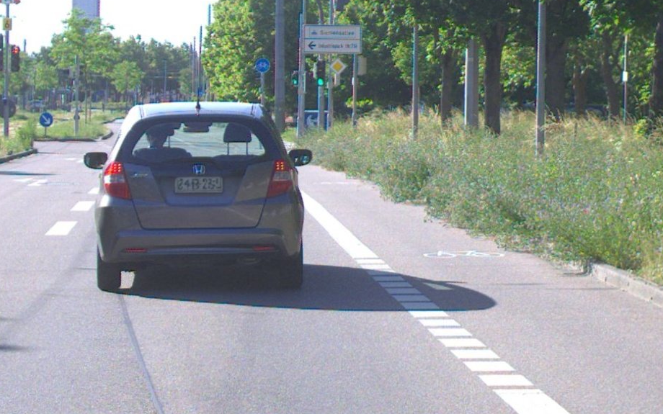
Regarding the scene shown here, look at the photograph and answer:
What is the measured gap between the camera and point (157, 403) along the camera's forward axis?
12492 mm

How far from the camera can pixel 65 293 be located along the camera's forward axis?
1930 centimetres

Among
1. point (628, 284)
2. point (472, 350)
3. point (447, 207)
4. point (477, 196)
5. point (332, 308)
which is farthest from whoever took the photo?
point (447, 207)

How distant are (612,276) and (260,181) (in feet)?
12.2

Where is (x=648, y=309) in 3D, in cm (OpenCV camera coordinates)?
(230, 74, 1797)

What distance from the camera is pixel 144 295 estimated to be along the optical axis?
19.4 meters

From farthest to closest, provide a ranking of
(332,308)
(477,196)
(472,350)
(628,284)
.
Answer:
(477,196) > (628,284) > (332,308) > (472,350)

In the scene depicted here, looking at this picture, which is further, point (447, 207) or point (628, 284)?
point (447, 207)

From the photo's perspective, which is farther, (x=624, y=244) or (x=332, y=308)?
(x=624, y=244)

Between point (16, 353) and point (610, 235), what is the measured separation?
747 centimetres

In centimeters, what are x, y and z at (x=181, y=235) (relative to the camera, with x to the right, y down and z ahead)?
(-113, 21, 1868)

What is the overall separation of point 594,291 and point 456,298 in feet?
3.80

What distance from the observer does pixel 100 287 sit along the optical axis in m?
20.0

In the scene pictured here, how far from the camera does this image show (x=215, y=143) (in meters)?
18.8

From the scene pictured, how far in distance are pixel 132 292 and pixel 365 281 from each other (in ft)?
8.03

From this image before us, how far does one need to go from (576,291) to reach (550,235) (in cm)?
477

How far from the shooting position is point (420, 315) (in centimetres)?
1758

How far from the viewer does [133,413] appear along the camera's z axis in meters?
12.2

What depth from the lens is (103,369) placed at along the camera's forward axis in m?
14.0

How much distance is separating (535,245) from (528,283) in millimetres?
3898

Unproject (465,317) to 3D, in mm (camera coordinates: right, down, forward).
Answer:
(944, 774, 17457)

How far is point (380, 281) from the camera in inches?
816
